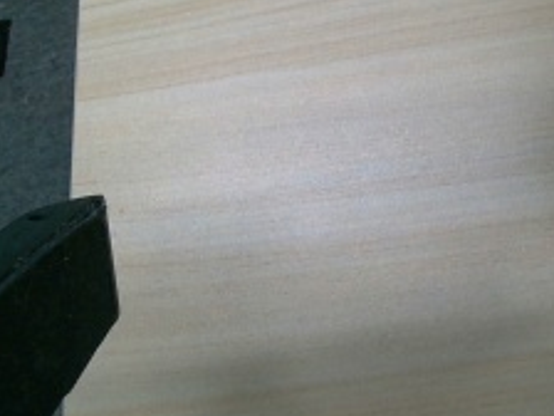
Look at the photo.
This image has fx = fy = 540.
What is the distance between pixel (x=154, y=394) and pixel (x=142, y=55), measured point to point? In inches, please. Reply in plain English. Pixel (x=154, y=394) and pixel (x=142, y=55) sit about 3.6 inches from each other.
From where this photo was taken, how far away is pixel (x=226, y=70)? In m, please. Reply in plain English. Measured from the camera, pixel (x=226, y=70) is 0.149 meters away.
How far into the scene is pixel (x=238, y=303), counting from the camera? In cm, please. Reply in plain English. The z-distance from the camera to pixel (x=238, y=303) is 12.6 centimeters.
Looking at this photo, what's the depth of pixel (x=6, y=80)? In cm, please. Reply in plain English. From the viewpoint of this photo, pixel (x=6, y=80) is 98.4 centimeters away.
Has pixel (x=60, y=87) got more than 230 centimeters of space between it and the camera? no
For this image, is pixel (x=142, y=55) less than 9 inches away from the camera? yes
